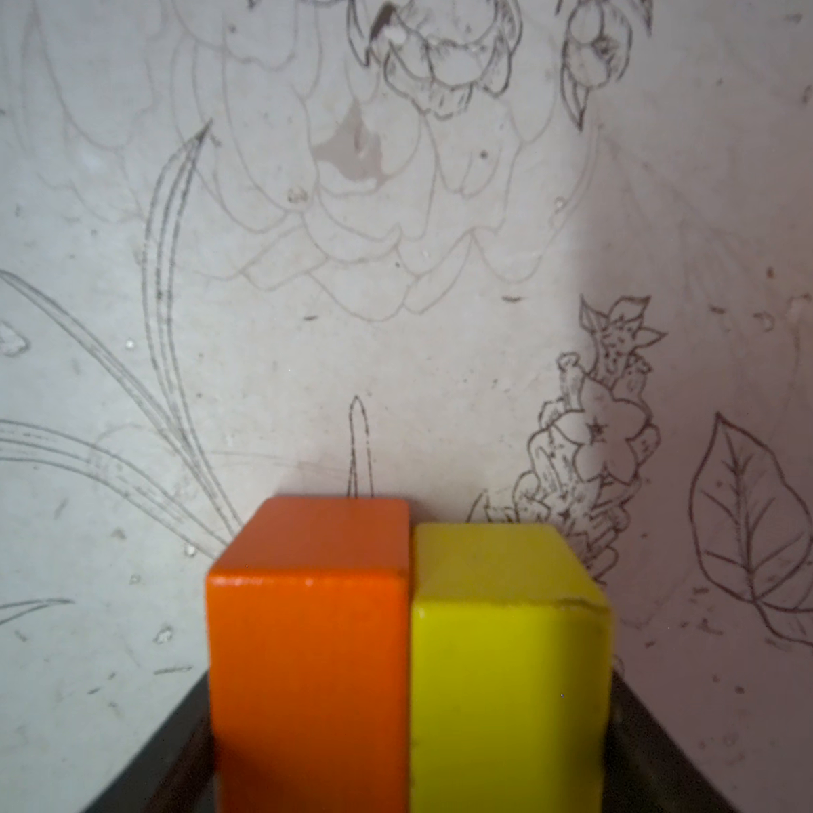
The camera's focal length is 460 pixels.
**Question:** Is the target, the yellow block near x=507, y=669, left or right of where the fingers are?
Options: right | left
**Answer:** right

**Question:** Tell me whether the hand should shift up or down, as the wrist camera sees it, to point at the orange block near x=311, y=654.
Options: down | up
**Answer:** up

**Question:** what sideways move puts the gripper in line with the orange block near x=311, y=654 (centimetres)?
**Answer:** Left 1.5 cm

